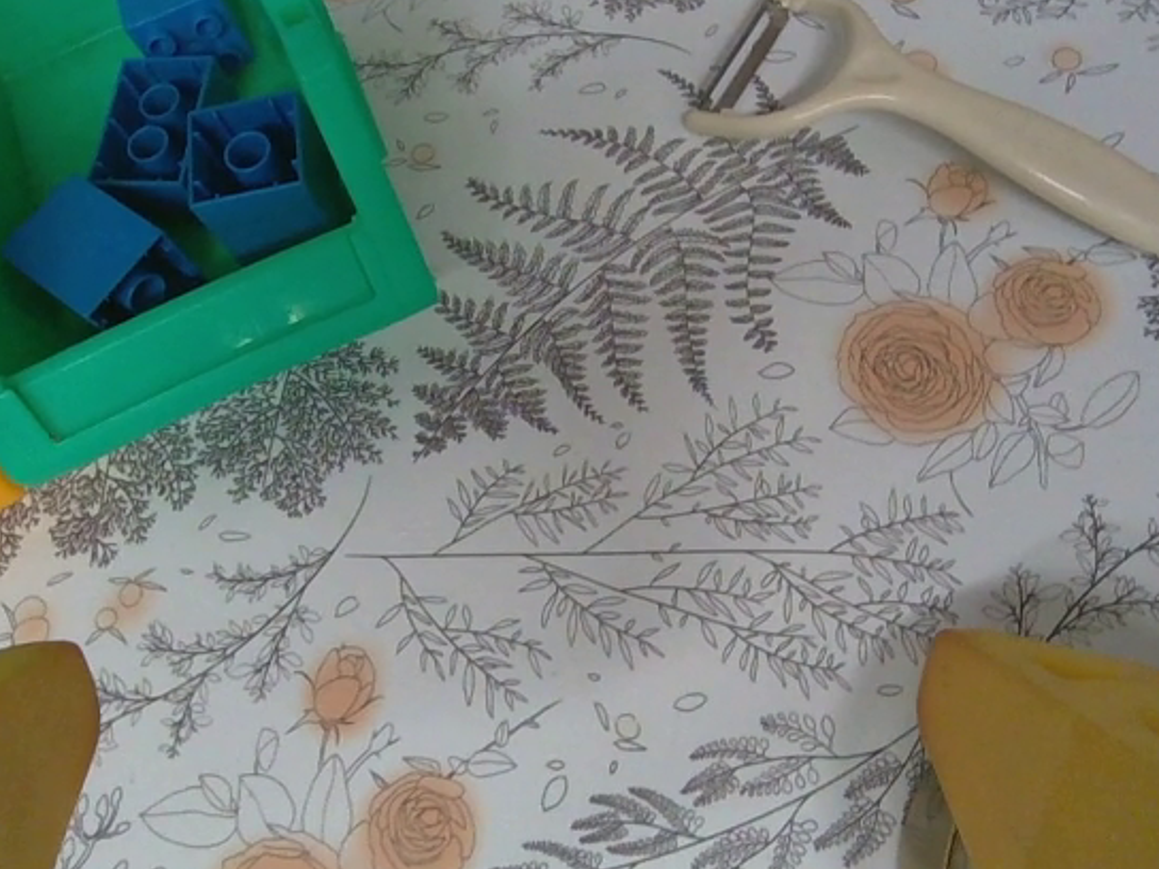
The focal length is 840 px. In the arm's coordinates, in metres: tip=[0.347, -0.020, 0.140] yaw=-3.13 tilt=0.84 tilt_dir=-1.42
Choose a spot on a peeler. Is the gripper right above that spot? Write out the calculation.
Peeler: pixel (919, 88)
Spot straight below the gripper: (582, 696)
Error right in the picture ≈ 0.104 m
Error up in the picture ≈ 0.155 m
Picture right, in the arm's axes = (cos(yaw), sin(yaw)) = (cos(-3.13), sin(-3.13)) = (-1.000, -0.012)
Picture up, in the arm's axes = (-sin(yaw), cos(yaw)) = (0.012, -1.000)
Move = error right × picture right + error up × picture up = 0.104 × (-1.000, -0.012) + 0.155 × (0.012, -1.000) = (-0.102, -0.156) m
Target = tip + move = (0.347, -0.020) + (-0.102, -0.156) = (0.245, -0.176) m
Length of the move = √((-0.102)² + (-0.156)²) = 0.186 m
Lined up (within 0.02 m)? 0.186 ≥ 0.02, so no
